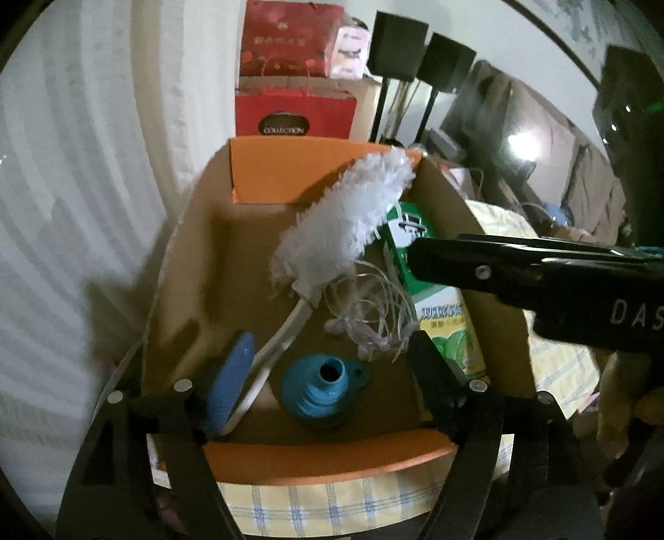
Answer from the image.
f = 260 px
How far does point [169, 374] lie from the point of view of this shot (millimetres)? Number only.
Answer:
126
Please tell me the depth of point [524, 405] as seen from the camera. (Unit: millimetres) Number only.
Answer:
60
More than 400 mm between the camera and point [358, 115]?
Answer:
yes
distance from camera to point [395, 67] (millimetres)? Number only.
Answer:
578
